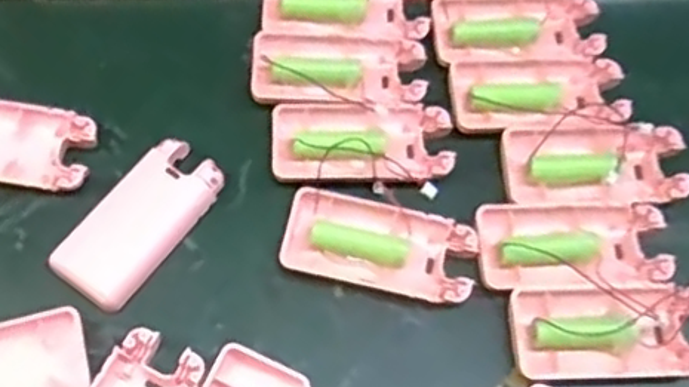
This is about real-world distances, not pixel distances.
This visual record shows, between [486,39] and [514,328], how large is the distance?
17.2 cm

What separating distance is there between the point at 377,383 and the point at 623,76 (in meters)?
0.22

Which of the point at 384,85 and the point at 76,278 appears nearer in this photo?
the point at 76,278

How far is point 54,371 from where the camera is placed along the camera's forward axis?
0.40 m

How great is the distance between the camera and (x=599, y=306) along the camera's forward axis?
43.1 centimetres

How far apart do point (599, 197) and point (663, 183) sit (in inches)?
1.49

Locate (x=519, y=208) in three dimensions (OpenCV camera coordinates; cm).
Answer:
(9.0, 0.8, 45.3)

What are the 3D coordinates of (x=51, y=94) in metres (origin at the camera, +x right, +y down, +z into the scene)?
(-0.166, -0.056, 0.480)

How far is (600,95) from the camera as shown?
49.1 cm

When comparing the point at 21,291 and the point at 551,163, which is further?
the point at 551,163

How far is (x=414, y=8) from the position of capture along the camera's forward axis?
51.6 centimetres

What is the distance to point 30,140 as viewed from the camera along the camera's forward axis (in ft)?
1.49

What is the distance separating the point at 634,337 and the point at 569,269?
4.4 cm

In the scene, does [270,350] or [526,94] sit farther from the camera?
[526,94]

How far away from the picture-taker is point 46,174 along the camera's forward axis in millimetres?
446

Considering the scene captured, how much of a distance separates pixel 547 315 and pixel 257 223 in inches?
6.02

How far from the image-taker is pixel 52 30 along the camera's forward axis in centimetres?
49.8

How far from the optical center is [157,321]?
0.42m

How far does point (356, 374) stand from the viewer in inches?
16.55

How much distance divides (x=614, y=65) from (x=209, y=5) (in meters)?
0.23

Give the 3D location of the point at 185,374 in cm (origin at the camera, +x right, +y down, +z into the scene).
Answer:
(-7.4, 8.5, 40.1)
